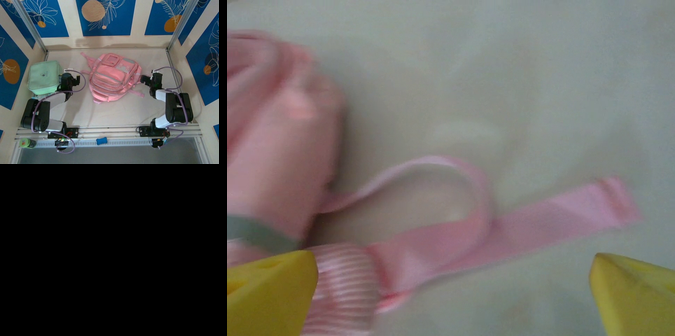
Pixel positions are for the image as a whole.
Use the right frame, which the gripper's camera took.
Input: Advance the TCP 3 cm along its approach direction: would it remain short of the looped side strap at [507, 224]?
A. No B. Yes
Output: B
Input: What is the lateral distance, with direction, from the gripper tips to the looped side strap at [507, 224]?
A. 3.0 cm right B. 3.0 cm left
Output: A
